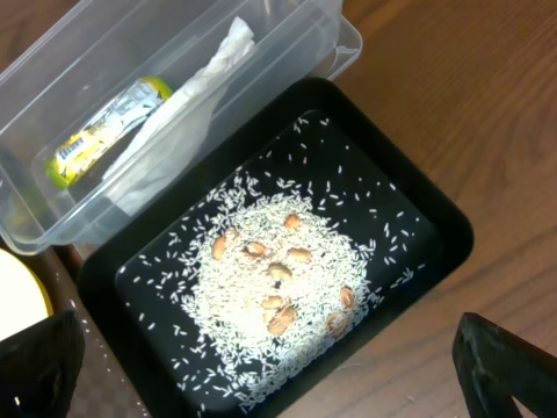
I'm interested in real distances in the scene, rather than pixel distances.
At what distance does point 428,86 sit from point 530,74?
3.24 inches

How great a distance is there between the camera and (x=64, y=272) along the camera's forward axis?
0.345m

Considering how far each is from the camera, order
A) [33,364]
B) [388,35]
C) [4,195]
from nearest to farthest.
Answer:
[33,364]
[4,195]
[388,35]

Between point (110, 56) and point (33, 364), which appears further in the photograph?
point (110, 56)

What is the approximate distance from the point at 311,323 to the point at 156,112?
222 mm

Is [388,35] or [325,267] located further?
[388,35]

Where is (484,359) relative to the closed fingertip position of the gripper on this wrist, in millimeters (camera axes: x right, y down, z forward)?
(50, -1, -10)

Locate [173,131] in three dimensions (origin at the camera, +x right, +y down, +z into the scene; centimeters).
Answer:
(-7.9, -5.8, 27.9)

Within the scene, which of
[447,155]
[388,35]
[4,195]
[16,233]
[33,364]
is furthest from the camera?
[388,35]

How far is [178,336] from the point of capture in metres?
0.320

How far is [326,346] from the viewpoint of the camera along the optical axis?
302mm

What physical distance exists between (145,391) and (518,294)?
0.300 metres

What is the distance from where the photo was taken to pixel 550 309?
0.290m

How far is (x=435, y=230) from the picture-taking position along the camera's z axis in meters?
0.307

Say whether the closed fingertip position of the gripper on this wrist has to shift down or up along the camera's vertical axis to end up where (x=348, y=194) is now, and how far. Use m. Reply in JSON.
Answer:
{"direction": "up", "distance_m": 0.047}

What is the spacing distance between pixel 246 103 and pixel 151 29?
0.117 m

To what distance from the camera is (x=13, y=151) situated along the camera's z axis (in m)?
0.315

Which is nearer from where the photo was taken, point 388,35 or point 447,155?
point 447,155

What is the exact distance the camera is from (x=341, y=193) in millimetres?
323

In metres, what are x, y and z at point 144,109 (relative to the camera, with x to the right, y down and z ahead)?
(-0.121, -0.089, 0.333)

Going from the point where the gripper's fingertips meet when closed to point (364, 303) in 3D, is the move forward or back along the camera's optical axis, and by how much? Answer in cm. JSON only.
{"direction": "forward", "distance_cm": 20.9}

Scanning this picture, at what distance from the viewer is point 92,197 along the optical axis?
0.252 metres

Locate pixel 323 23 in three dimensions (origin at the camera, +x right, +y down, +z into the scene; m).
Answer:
(0.036, -0.148, 0.301)

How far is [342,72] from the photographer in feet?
1.135

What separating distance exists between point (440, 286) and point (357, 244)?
2.81 inches

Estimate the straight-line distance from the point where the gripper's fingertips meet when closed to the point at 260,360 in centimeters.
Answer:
23.0

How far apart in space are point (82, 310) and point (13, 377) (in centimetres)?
30.2
